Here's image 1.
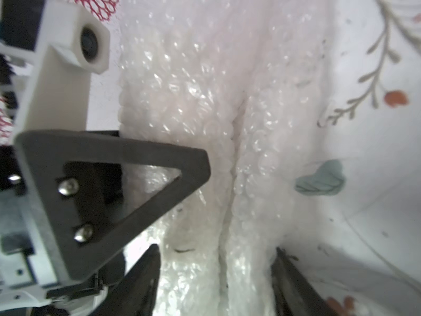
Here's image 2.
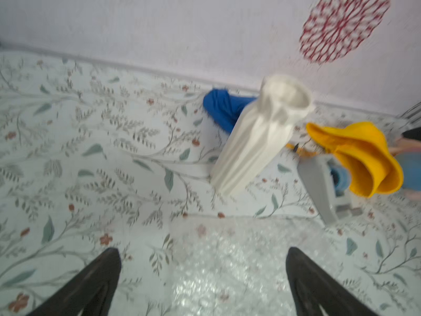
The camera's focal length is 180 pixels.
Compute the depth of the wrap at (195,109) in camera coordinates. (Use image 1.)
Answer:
Around 9.2 centimeters
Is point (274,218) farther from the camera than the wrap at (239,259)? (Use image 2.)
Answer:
Yes
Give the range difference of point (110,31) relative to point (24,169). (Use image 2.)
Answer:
Around 11.6 centimeters
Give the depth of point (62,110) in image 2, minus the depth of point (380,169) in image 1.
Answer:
23.7 centimeters
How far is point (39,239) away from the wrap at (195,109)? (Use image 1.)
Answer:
Around 8.6 centimeters
